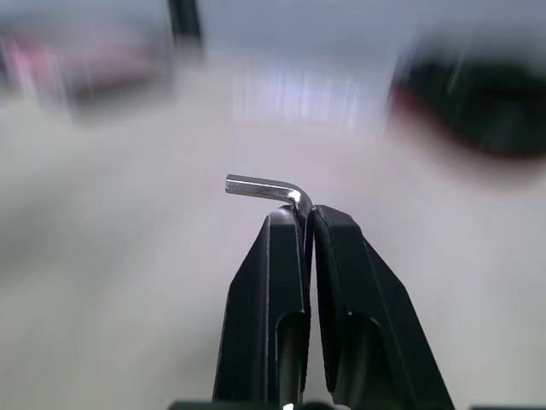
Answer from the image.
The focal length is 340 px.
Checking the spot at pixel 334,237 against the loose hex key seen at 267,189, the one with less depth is the spot at pixel 334,237.
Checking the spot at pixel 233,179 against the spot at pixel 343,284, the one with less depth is the spot at pixel 343,284.
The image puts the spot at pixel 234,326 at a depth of 6.1 centimeters.
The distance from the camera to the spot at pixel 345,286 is 6.3 centimeters.
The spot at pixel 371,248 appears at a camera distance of 7.4 centimeters.
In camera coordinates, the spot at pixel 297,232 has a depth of 7.8 centimeters.
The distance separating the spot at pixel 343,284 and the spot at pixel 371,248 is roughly 1.5 centimeters.
